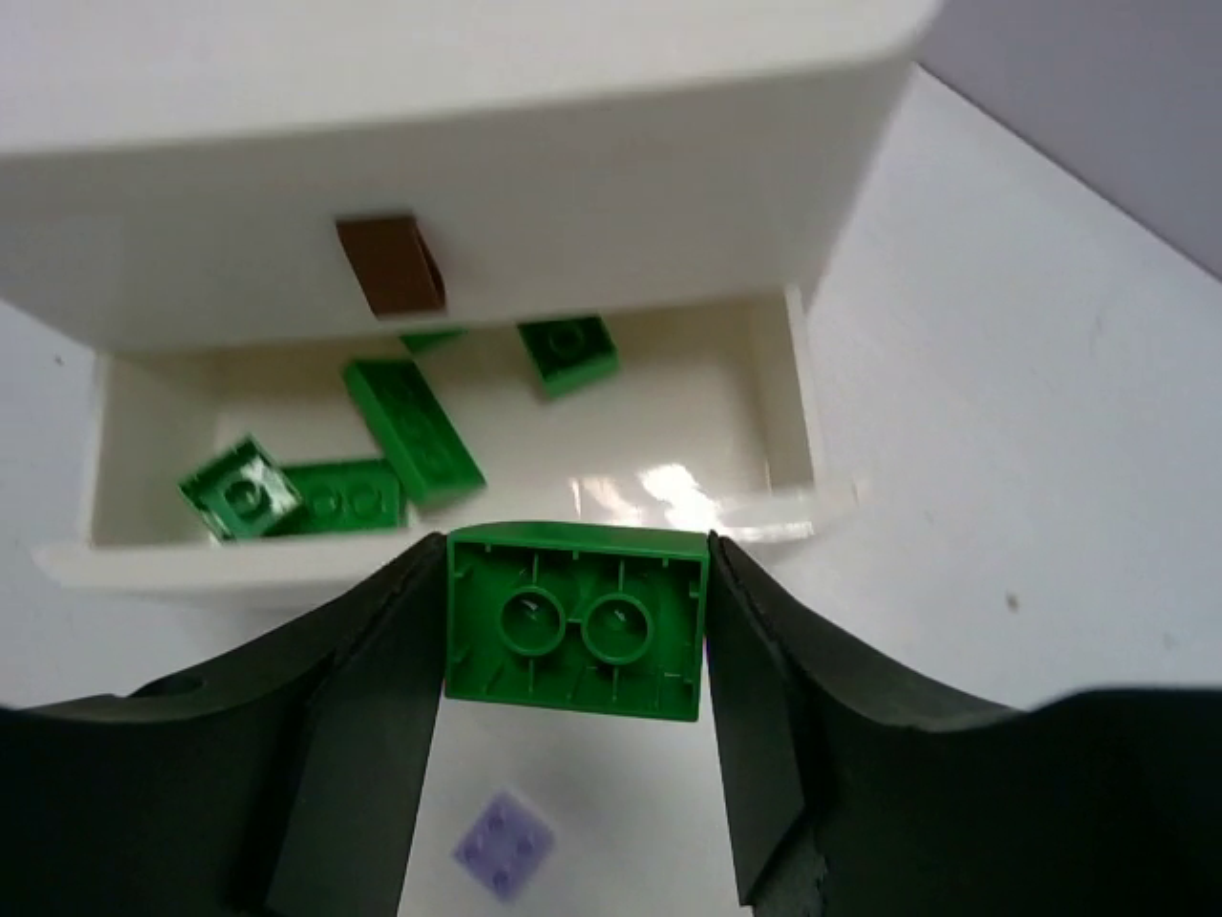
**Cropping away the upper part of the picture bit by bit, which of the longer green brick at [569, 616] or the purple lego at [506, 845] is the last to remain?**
the purple lego

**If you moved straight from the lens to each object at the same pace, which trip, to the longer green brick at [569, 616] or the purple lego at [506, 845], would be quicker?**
the longer green brick

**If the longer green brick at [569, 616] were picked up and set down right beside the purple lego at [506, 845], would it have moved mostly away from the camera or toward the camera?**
away from the camera

